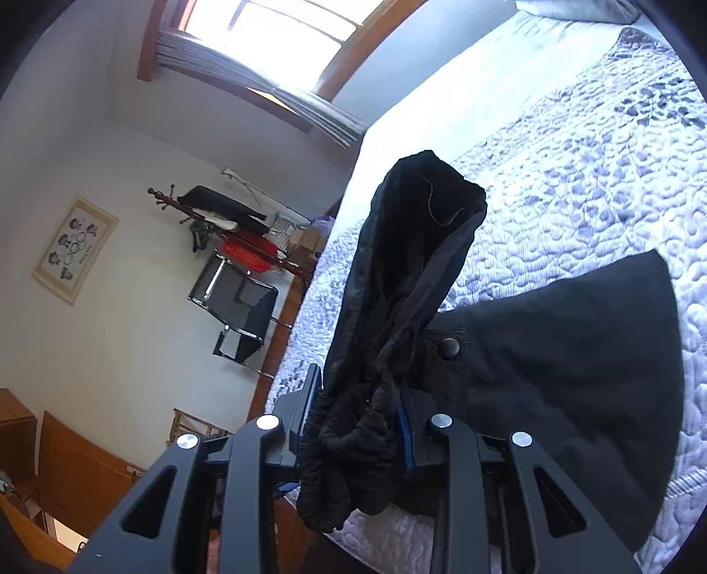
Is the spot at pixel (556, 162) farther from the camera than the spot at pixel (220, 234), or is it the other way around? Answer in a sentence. Of the spot at pixel (556, 162) and the spot at pixel (220, 234), the one with the larger depth is the spot at pixel (220, 234).
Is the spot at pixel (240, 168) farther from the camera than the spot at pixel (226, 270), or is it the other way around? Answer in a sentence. Of the spot at pixel (240, 168) and the spot at pixel (226, 270), the one with the larger depth is the spot at pixel (240, 168).
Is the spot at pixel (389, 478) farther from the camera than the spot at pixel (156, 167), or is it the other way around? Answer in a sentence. Of the spot at pixel (389, 478) and the spot at pixel (156, 167), the one with the larger depth is the spot at pixel (156, 167).
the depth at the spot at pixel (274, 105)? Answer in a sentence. Along the camera's viewing axis, the spot at pixel (274, 105) is 1.81 meters out.
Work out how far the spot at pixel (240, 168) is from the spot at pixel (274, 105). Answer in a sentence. The spot at pixel (240, 168) and the spot at pixel (274, 105) are 0.86 meters apart.
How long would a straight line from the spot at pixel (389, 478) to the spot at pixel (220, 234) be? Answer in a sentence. The straight-line distance between the spot at pixel (389, 478) and the spot at pixel (220, 234) is 2.37 meters.
